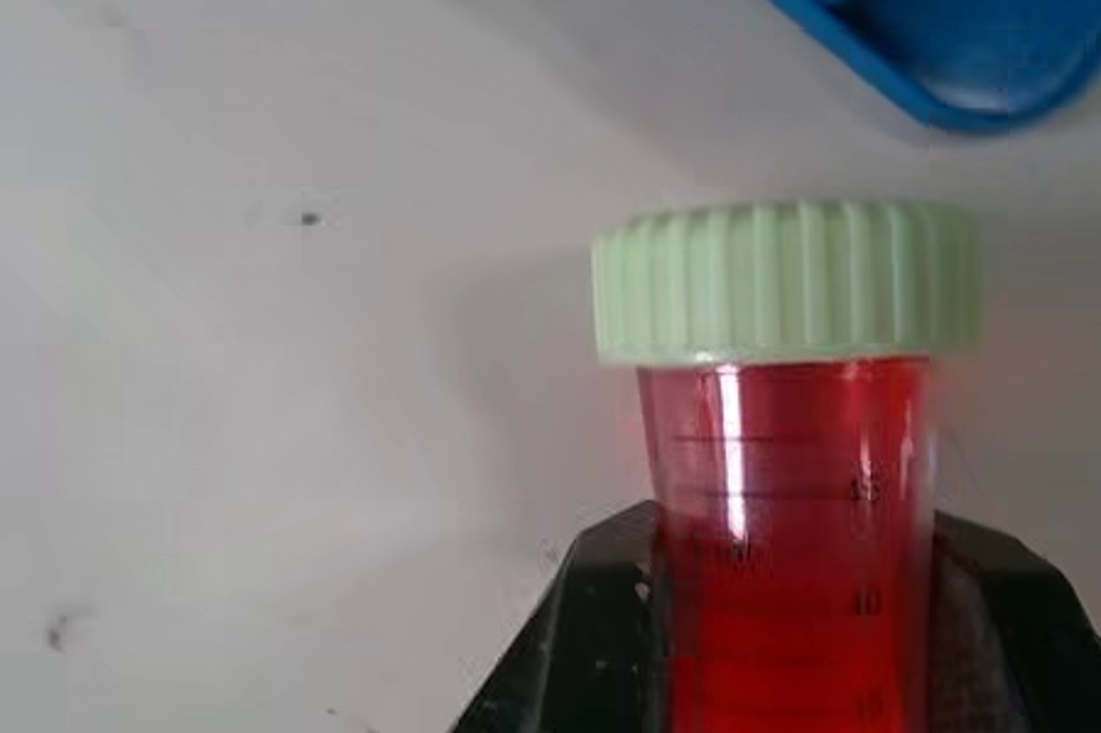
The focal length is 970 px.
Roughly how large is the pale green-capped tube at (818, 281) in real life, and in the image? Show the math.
Physical size ≈ 3.7 cm
Edge pixels: (594, 289), (976, 276)
Size in pixels = √((976 - 594)² + (289 - 276)²) = 382 px
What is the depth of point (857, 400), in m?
0.084
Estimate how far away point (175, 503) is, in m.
0.099
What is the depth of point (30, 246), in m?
0.093
